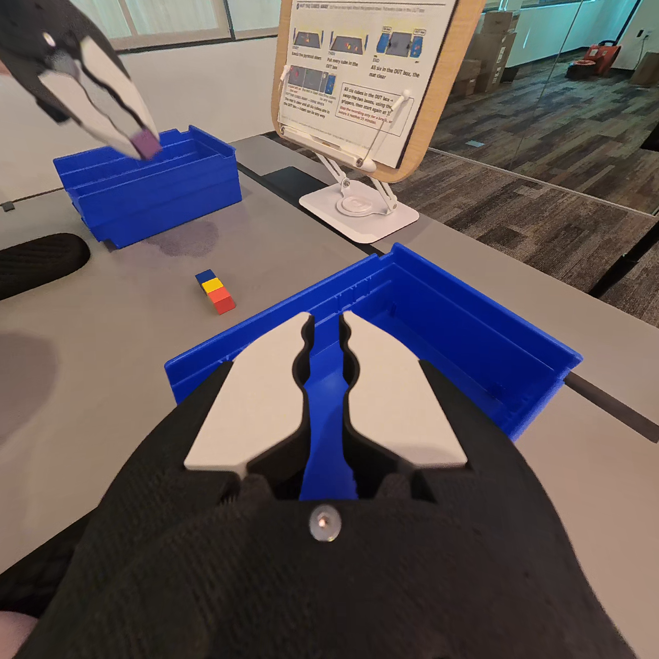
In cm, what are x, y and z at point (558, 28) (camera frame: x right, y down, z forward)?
(383.1, -503.9, 463.1)

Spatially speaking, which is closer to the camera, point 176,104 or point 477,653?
point 477,653

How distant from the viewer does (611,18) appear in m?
4.452

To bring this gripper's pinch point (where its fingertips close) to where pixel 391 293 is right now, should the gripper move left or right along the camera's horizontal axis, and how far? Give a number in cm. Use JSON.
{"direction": "right", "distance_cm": 8.6}

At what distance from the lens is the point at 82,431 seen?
30.1 cm

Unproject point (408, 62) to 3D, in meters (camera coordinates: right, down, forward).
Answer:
(0.094, -0.317, 0.328)

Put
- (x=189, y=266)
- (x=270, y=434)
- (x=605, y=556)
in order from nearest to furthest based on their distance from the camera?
(x=270, y=434) < (x=605, y=556) < (x=189, y=266)

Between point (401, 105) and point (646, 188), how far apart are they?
3015 mm

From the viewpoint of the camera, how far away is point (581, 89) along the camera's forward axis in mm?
4023

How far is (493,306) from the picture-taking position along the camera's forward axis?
265mm

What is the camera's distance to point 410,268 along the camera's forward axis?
32.9 cm

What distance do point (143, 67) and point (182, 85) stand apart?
0.280 meters

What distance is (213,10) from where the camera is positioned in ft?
7.411

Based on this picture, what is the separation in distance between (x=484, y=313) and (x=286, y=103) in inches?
19.14

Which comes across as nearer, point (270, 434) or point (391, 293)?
point (270, 434)

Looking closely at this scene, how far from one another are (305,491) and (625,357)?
0.415m

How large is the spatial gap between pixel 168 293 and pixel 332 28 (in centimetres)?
44.8

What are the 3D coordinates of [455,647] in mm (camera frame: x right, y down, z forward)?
(17, 43, 38)

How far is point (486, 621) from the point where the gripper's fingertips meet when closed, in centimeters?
11.9

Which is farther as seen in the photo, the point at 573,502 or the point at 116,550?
the point at 573,502

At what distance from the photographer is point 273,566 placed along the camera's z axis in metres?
0.045

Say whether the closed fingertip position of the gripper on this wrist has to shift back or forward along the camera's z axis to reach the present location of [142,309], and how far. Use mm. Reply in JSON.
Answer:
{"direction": "forward", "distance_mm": 272}

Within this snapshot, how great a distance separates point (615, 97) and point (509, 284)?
563.2 cm

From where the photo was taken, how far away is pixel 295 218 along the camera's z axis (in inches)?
22.34

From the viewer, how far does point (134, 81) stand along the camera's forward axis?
2.159m

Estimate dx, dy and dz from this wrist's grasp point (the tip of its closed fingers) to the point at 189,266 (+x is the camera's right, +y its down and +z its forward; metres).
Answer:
(-0.240, -0.103, 0.332)

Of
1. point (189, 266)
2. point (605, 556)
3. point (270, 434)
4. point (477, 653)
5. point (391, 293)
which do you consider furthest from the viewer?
point (189, 266)
